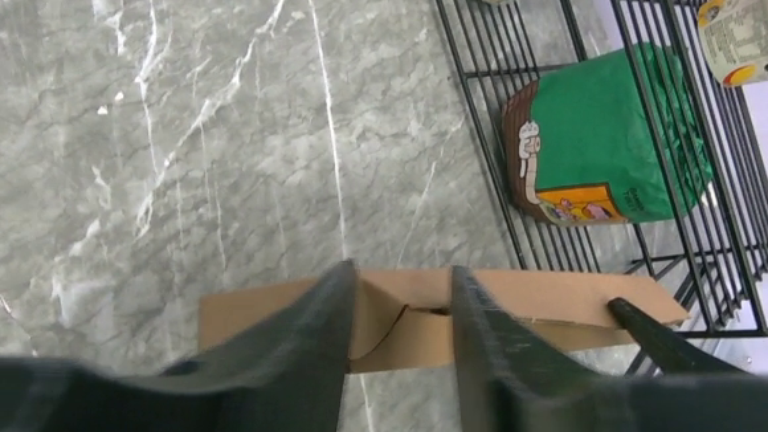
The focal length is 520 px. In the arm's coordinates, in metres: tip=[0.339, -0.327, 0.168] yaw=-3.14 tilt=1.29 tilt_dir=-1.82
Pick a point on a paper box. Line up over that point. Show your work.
Paper box: pixel (401, 321)
Where the gripper would land: (384, 278)
Error right in the image ≈ 0.005 m
Error up in the image ≈ -0.012 m
Image right, in the arm's axes = (cos(yaw), sin(yaw)) = (cos(-3.14), sin(-3.14)) = (-1.000, -0.002)
Image up, in the arm's axes = (-sin(yaw), cos(yaw)) = (0.002, -1.000)
Move = error right × image right + error up × image up = 0.005 × (-1.000, -0.002) + (-0.012) × (0.002, -1.000) = (-0.005, 0.012) m
Target = tip + move = (0.339, -0.327) + (-0.005, 0.012) = (0.334, -0.315) m
Length of the move = √((-0.005)² + 0.012²) = 0.013 m
Lined up already (within 0.02 m)? 0.013 < 0.02, so yes
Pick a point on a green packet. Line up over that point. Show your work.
Green packet: pixel (580, 153)
Where the gripper would land: (384, 278)
Error right in the image ≈ 0.197 m
Error up in the image ≈ 0.120 m
Image right, in the arm's axes = (cos(yaw), sin(yaw)) = (cos(-3.14), sin(-3.14)) = (-1.000, -0.002)
Image up, in the arm's axes = (-sin(yaw), cos(yaw)) = (0.002, -1.000)
Move = error right × image right + error up × image up = 0.197 × (-1.000, -0.002) + 0.120 × (0.002, -1.000) = (-0.197, -0.120) m
Target = tip + move = (0.339, -0.327) + (-0.197, -0.120) = (0.142, -0.447) m
Length of the move = √((-0.197)² + (-0.120)²) = 0.231 m
Lined up already (within 0.02 m)? 0.231 ≥ 0.02, so no
